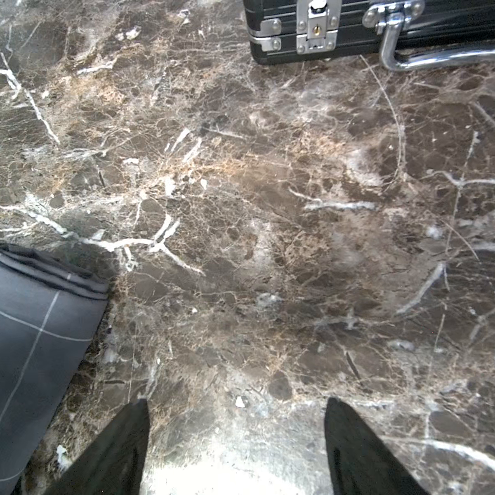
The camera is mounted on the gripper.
**How far above or below the gripper's pointing line does the black case @ column 483, row 17 sit in the in-hand camera? Answer in cm. Digits only. Use signs: + is up.**
+13.5

**Checking alignment with the black case @ column 483, row 17: does the arm go left or right?**
right

**Given the gripper's current pointing direction, how far ahead of the fingertips is the black case @ column 483, row 17? Answer in cm. Digits only.**
16.2

